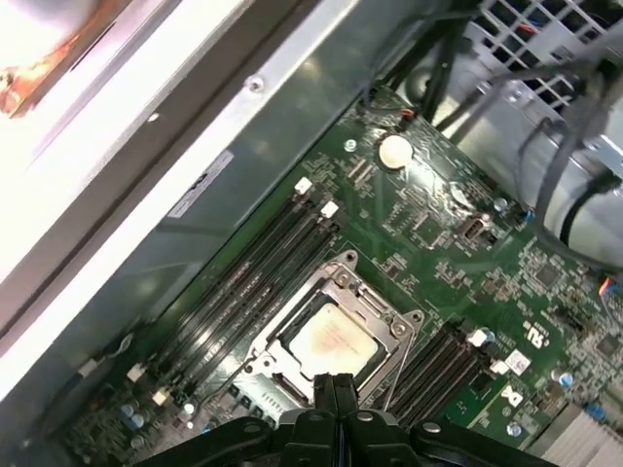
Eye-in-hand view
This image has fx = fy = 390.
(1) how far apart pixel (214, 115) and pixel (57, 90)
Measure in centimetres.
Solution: They're about 24.1 cm apart.
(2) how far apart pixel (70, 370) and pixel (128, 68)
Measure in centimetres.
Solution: They're about 19.7 cm apart.
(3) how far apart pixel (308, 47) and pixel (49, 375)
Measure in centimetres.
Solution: They're about 16.0 cm apart.
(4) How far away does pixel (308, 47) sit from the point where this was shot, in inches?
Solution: Roughly 3.6 in.
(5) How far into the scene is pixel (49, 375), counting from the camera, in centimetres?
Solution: Roughly 15.5 cm.
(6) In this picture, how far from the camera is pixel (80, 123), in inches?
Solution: That's 10.4 in.
